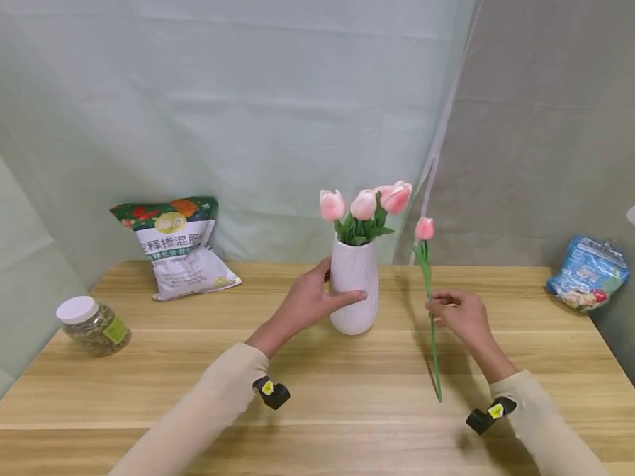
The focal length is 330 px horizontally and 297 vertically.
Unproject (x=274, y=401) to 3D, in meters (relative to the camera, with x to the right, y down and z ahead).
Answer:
(-0.053, 0.234, 0.448)

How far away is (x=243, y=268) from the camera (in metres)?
0.77

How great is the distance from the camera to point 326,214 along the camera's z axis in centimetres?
42.4

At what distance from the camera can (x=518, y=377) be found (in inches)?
16.01

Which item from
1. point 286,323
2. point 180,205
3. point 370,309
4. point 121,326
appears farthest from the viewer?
point 180,205

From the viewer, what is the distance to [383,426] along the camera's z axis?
49.3 cm

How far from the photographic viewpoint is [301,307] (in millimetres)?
471

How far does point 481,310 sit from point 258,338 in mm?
332

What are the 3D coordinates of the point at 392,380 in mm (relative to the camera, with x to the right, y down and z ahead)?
(126, 266, 548)

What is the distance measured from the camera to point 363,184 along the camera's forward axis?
1.985ft

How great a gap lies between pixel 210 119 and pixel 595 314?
0.86 m

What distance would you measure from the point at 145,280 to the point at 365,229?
0.52m

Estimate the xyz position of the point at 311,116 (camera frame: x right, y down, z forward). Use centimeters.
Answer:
(-0.7, -21.3, 53.6)

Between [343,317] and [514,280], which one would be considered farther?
[514,280]

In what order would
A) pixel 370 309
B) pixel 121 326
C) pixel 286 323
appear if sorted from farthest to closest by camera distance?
1. pixel 121 326
2. pixel 370 309
3. pixel 286 323

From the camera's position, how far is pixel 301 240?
2.360ft

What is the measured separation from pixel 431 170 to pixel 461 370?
15.58 inches

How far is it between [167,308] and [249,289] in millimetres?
150

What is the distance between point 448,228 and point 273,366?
0.44m

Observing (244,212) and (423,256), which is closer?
(423,256)

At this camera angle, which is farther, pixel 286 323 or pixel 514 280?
pixel 514 280

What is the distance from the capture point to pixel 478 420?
41.7cm

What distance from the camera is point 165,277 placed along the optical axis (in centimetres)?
67.1
